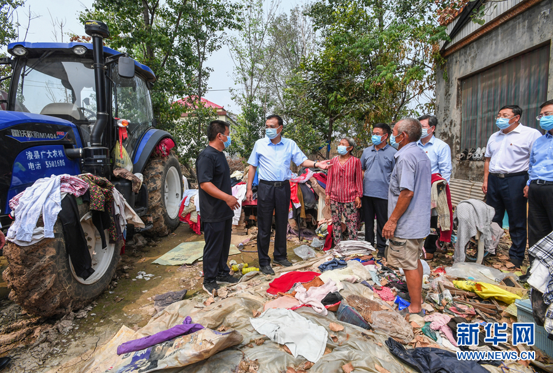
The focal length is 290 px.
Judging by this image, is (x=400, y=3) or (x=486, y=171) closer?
(x=486, y=171)

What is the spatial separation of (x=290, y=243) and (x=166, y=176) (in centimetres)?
245

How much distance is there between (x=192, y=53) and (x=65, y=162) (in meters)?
6.03

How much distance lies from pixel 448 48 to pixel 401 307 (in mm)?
6714

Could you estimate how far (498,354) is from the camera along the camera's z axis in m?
2.18

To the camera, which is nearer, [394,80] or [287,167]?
[287,167]

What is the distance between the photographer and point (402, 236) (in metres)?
2.59

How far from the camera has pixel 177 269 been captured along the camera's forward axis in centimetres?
398

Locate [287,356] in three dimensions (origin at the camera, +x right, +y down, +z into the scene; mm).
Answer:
(73, 1151, 1969)

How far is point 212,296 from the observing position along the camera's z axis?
3.10 meters

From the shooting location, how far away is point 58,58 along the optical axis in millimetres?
3682

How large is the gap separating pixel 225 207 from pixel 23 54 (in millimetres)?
3101

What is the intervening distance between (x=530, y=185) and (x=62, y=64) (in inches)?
231

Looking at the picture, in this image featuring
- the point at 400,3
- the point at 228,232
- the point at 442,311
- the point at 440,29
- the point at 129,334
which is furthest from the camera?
the point at 400,3

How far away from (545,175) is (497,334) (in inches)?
76.1

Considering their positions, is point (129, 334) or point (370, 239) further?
point (370, 239)

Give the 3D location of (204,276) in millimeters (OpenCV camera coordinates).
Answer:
(-825, 1045, 3361)

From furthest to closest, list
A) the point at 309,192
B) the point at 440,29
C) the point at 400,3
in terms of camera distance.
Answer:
the point at 400,3 > the point at 440,29 > the point at 309,192

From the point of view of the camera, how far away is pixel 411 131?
102 inches

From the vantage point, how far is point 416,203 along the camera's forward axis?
2547 mm

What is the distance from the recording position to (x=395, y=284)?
325 cm

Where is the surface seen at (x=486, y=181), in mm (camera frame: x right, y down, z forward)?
(2958, -65, 4098)

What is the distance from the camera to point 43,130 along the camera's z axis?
2975 mm
